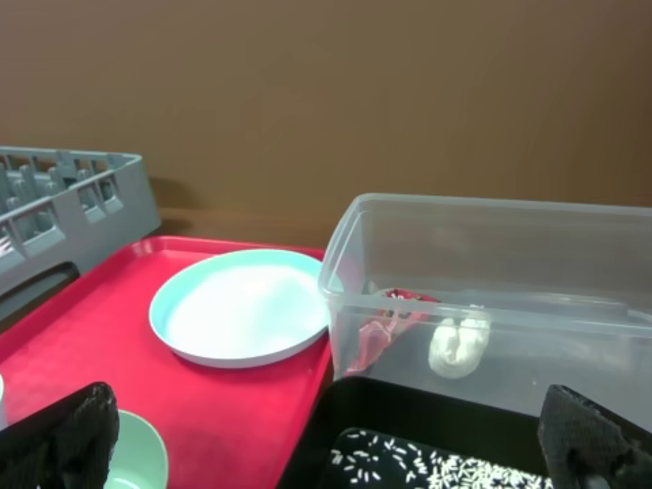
pixel (44, 300) z distance from camera (millimeters) ... 472
distance camera to pixel (548, 431) (millimeters) ... 91
dist pixel (499, 442) to pixel (118, 80) (millimeters) ... 650
true distance pixel (577, 363) to pixel (341, 357) (millimeters) ... 149
pixel (341, 357) z-depth (millimeters) ... 311
farther from camera (pixel (118, 80) vs pixel (577, 363)) ... pixel (118, 80)
